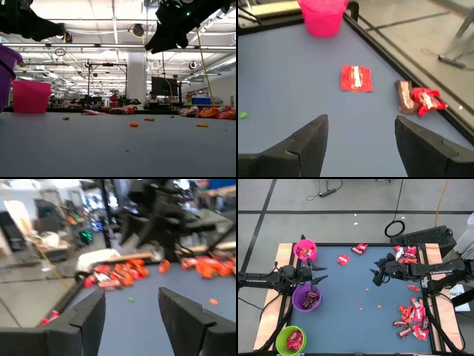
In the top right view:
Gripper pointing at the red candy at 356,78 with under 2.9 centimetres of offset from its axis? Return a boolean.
False
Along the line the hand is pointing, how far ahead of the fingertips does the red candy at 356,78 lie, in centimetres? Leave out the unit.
29.0
